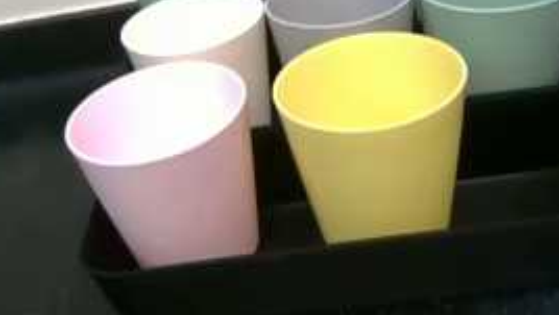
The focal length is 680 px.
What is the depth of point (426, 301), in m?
0.285
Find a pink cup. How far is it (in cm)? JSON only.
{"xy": [161, 161], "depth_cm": 25.1}
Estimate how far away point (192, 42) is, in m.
0.378
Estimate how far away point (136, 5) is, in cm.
53.0
